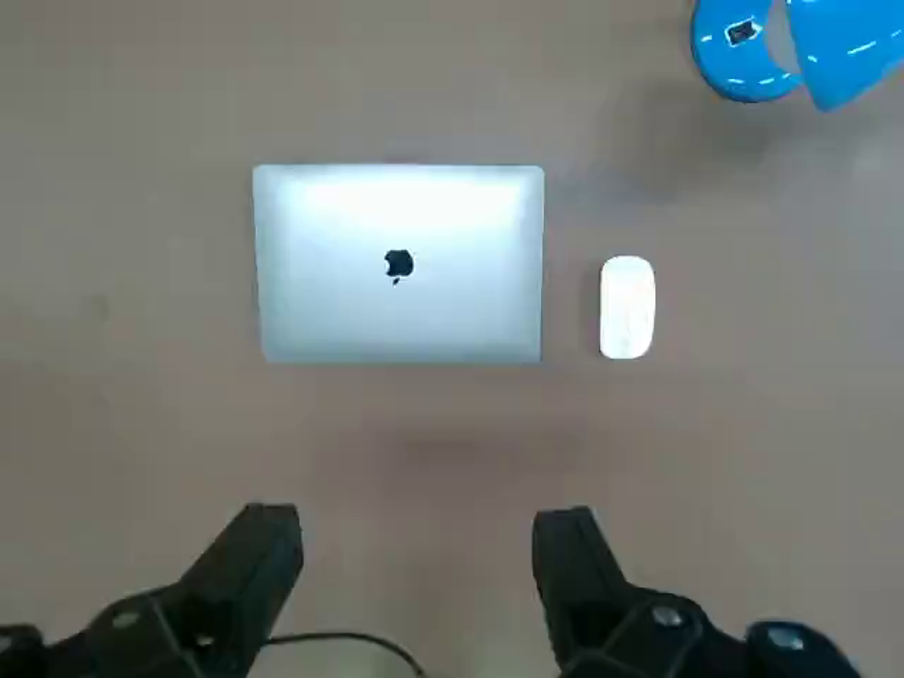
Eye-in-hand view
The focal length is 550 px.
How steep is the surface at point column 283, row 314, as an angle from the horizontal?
3°
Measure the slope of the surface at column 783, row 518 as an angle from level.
0°
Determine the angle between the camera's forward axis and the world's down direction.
9°
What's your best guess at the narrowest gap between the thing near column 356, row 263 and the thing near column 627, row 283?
6.2 cm
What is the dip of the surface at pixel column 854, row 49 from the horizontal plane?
13°
